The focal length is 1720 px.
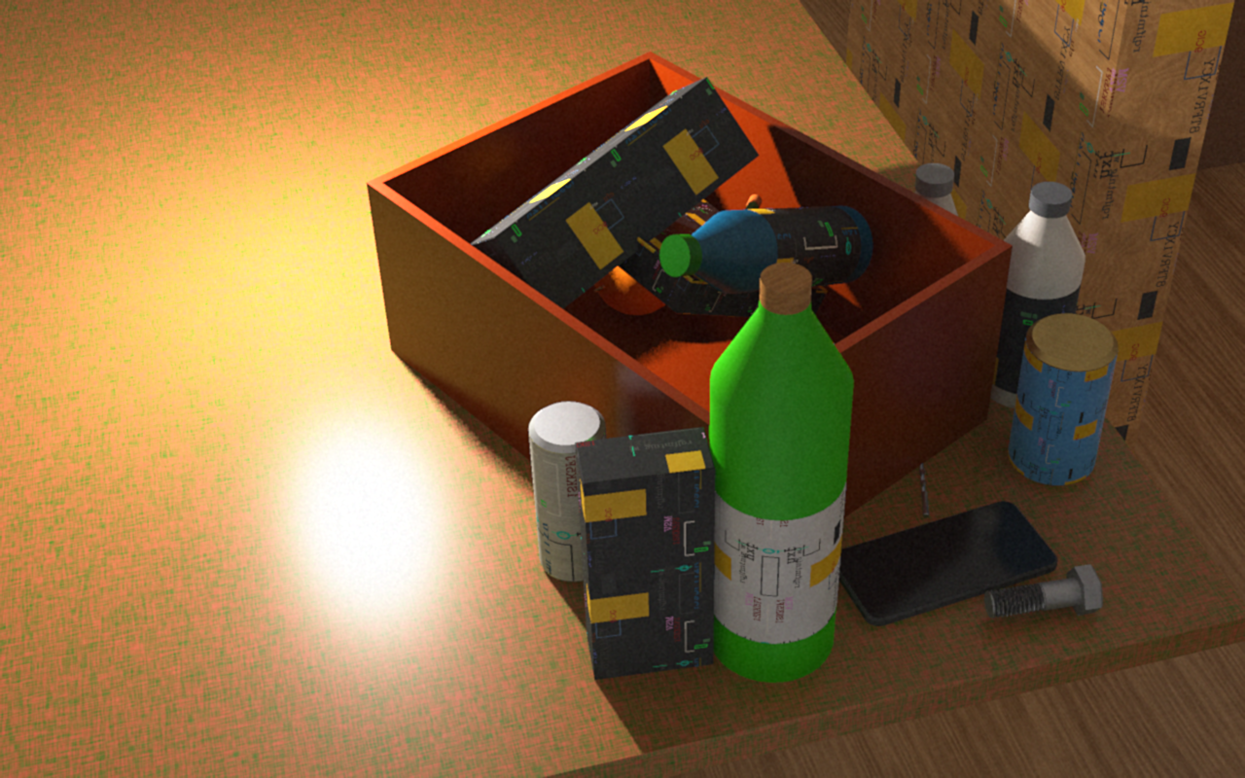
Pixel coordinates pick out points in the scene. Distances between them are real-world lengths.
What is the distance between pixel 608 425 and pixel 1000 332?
13.30 inches

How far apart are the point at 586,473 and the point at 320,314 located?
0.513m

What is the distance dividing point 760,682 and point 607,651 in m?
0.108

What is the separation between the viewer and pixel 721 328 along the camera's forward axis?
1466mm

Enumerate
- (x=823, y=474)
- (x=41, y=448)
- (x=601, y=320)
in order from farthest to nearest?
(x=601, y=320) → (x=41, y=448) → (x=823, y=474)

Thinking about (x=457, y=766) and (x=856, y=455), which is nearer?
(x=457, y=766)

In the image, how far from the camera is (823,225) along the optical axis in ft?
4.280

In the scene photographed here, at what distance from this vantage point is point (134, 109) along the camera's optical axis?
1.777 m

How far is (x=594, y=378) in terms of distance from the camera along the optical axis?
121.0cm

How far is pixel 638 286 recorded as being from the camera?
1434mm

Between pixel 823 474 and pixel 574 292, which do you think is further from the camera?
pixel 574 292

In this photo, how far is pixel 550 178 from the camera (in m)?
1.477

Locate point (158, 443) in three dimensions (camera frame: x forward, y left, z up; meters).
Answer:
(1.377, 0.373, -0.044)

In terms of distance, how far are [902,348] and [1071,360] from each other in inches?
4.87

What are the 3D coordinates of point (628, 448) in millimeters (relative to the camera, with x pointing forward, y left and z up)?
(1081, -4, -38)

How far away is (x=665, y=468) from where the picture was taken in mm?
1066

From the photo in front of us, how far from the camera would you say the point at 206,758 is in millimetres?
1136
